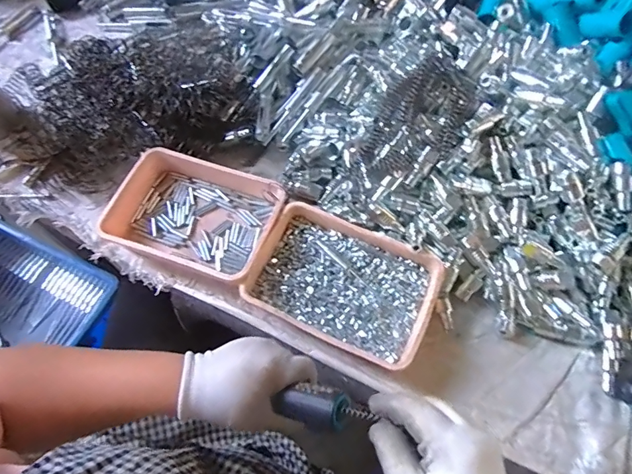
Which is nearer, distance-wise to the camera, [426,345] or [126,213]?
[426,345]

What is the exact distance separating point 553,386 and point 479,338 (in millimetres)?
87

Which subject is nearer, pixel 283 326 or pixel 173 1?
pixel 283 326

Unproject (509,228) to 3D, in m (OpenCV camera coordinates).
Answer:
(0.220, -0.009, 0.483)

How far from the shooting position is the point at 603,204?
470 mm

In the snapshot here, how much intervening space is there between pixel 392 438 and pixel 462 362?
196mm

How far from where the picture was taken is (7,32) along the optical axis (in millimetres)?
710

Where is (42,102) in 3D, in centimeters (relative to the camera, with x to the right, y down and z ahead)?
(-38.8, -19.0, 60.1)

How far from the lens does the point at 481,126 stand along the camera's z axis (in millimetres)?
485

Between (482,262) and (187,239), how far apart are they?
1.164 feet

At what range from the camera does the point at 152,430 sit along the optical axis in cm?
38.4

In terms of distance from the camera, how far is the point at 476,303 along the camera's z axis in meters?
0.49

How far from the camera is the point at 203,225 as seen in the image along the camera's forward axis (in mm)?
542

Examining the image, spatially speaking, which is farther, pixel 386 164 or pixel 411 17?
pixel 411 17

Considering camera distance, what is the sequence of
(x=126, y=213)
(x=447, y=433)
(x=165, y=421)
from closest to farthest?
(x=447, y=433) → (x=165, y=421) → (x=126, y=213)

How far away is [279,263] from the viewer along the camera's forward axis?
0.51m

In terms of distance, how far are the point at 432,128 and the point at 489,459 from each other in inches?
13.84

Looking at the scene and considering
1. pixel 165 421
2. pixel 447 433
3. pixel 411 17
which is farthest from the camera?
pixel 411 17

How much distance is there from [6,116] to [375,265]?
0.57 metres

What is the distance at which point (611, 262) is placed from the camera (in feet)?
1.47

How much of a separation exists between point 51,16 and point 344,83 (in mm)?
536

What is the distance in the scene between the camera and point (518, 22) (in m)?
0.56

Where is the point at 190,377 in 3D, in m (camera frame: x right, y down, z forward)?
(-0.112, 0.125, 0.377)
